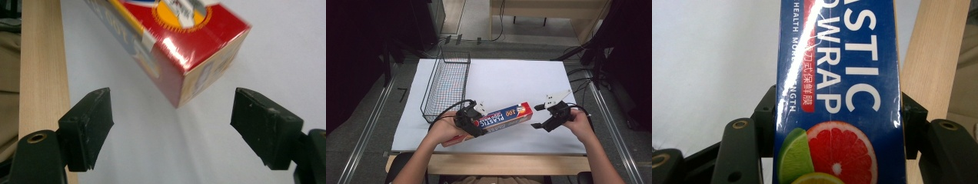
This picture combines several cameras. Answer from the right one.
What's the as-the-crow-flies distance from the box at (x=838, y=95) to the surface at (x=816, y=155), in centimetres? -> 2.7
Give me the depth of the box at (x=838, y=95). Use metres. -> 0.073
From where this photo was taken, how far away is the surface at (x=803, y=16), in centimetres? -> 8.1
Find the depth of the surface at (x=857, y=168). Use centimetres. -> 6.8
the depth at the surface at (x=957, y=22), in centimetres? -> 22.4
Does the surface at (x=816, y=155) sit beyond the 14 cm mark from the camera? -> No
